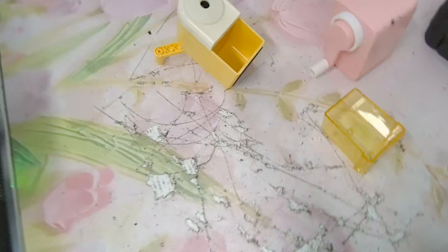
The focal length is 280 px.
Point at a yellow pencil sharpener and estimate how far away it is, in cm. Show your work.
Position in the image: (218, 41)
Endpoints: (177, 1), (250, 63)
Span in the image = sqrt((250 - 177)^2 + (63 - 1)^2) = 96 px
Physical span ≈ 9.0 cm
Depth = focal length * physical span / span in the image = 280 * 9.0 / 96 = 26.2 cm
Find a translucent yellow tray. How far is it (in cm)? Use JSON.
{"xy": [363, 128], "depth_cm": 24.7}
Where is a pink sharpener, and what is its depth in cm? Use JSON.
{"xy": [371, 25], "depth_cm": 24.0}
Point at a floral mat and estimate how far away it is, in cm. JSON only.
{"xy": [90, 199], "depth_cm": 26.1}
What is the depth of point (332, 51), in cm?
28.2
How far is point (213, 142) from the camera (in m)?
0.282
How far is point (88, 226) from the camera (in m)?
0.251
